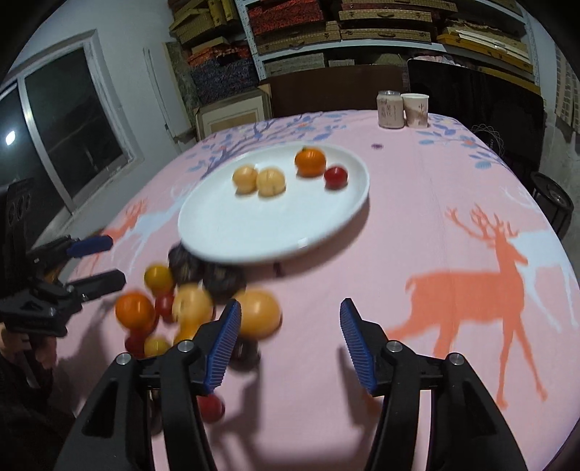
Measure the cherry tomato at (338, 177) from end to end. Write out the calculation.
Real size ≈ 2.9 cm
Edge pixels: (324, 179), (347, 176)
Apparent size = √((347 - 324)² + (179 - 176)²) = 23 px
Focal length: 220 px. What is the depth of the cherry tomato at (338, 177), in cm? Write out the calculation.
Distance from the camera = focal length · real size / apparent size = 220 · 2.9 / 23 = 27.7 cm
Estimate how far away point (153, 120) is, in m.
1.15
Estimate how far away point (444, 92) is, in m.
0.76
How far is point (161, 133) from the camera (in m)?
1.25
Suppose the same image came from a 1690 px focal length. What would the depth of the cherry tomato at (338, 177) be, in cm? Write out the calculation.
Distance from the camera = focal length · real size / apparent size = 1690 · 2.9 / 23 = 213.1 cm
